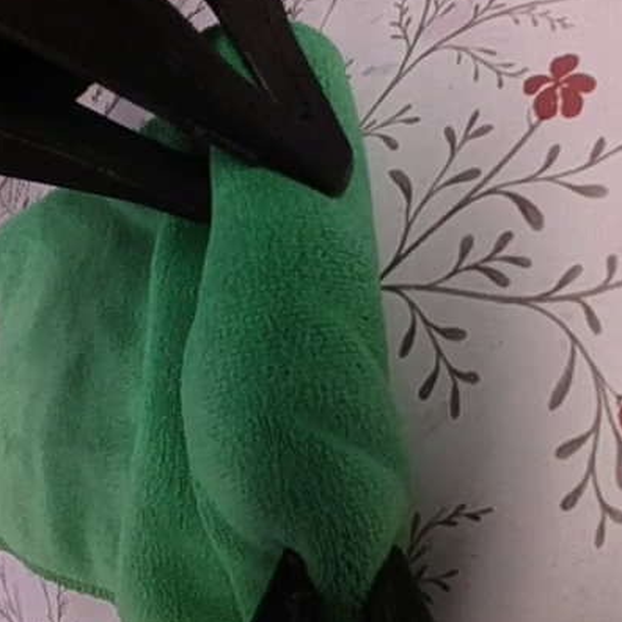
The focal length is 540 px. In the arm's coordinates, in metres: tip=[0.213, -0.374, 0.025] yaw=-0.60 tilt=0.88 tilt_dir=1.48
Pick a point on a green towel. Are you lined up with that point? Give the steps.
Green towel: at (190, 417)
Where the gripper would land, going straight down: (390, 549)
Error right in the image ~ -0.021 m
Error up in the image ~ 0.029 m
Image right, in the arm's axes = (cos(yaw), sin(yaw)) = (cos(-0.60), sin(-0.60)) = (0.825, -0.565)
Image up, in the arm's axes = (-sin(yaw), cos(yaw)) = (0.565, 0.825)
Move = error right * image right + error up * image up = -0.021 * (0.825, -0.565) + 0.029 * (0.565, 0.825) = (-0.001, 0.036) m
Target = tip + move = (0.213, -0.374) + (-0.001, 0.036) = (0.212, -0.338) m
Length of the move = sqrt((-0.001)**2 + 0.036**2) = 0.036 m
Lined up (within 0.02 m)? 0.036 >= 0.02, so no
